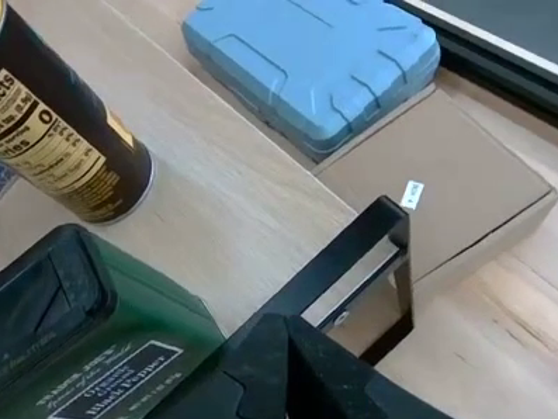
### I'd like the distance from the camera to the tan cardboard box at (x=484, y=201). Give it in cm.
Depth: 26 cm.

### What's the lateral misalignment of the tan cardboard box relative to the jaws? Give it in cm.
My estimate is 13 cm right.

